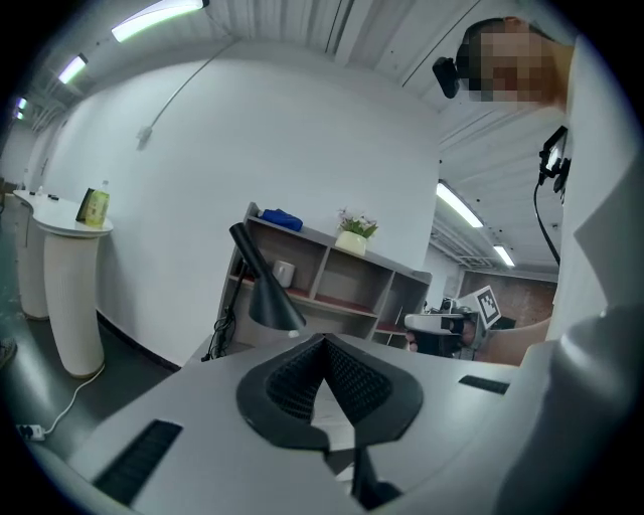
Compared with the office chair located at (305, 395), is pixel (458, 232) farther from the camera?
I can't tell, because I don't see any office chair.

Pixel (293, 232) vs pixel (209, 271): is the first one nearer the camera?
Yes

